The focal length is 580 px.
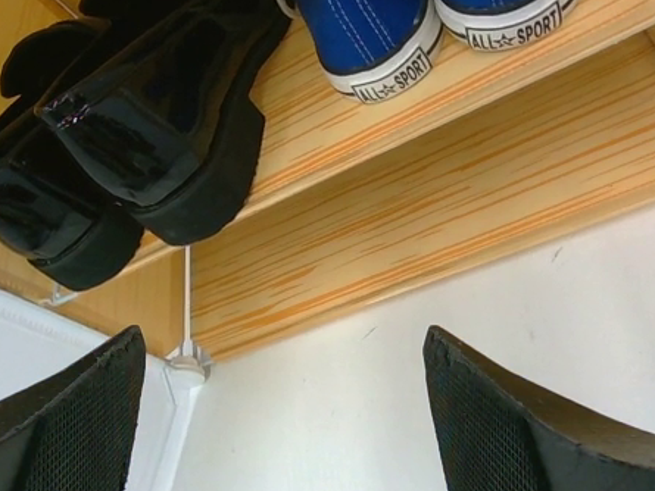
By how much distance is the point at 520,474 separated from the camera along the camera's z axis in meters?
0.089

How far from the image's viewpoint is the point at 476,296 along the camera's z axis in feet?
1.287

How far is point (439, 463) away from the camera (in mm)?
354

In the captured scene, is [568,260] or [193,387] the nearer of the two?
[568,260]

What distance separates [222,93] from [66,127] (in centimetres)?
9.1

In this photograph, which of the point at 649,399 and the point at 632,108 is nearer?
the point at 649,399

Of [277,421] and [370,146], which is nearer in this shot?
[370,146]

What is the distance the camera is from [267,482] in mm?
405

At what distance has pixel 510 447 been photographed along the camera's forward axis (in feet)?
0.305

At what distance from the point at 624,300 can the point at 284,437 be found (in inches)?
9.53

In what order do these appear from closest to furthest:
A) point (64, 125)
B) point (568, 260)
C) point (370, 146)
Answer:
point (64, 125) → point (370, 146) → point (568, 260)

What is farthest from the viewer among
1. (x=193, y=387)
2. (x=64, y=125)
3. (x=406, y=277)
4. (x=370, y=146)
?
(x=193, y=387)

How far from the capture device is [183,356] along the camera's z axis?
18.37 inches

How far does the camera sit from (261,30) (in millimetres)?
360

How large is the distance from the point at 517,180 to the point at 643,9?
0.541 feet

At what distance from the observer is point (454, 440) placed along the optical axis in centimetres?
12.3

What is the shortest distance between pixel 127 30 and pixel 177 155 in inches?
3.96

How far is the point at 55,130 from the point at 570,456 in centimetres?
26.0

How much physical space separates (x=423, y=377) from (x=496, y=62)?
0.676 ft

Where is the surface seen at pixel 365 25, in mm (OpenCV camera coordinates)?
(17, -100, 265)

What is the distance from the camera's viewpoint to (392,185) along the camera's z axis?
45.7 cm

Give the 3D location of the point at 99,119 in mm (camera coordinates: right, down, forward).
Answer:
(-107, -59, 264)

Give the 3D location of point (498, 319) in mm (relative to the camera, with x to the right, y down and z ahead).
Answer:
(109, 48, 377)
